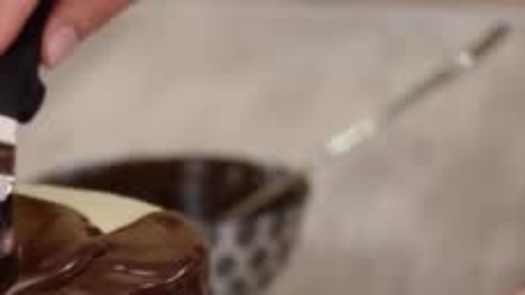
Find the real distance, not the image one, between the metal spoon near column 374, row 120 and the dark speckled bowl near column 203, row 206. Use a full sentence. From the metal spoon near column 374, row 120 to the dark speckled bowl near column 203, row 206 it is 0.21 m.
